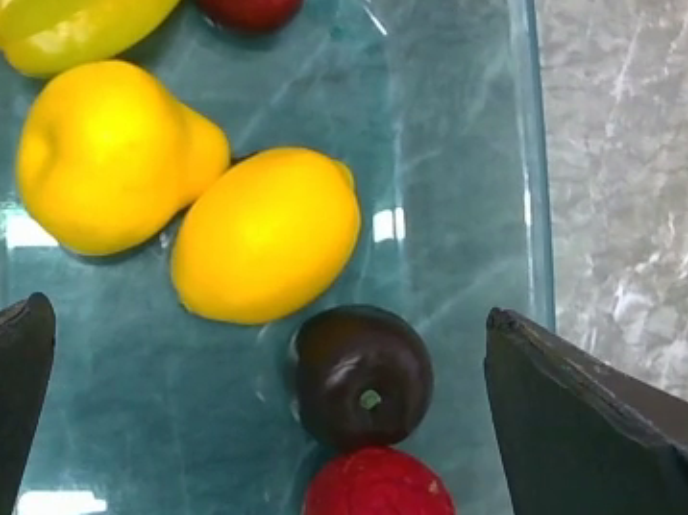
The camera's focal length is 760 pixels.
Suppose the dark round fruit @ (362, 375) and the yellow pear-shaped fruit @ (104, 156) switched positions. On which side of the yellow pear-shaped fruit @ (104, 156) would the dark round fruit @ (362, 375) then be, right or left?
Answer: left
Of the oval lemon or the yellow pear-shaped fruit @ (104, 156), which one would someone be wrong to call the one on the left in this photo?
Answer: the oval lemon
